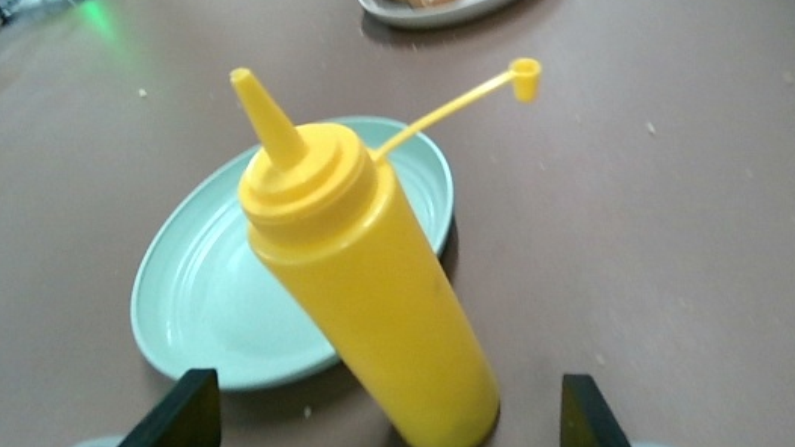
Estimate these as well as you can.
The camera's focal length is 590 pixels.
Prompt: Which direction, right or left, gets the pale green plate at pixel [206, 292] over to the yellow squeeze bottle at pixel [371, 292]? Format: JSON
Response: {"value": "right"}

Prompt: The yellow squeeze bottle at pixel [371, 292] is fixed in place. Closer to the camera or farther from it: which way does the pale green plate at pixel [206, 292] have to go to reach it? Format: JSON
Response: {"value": "closer"}

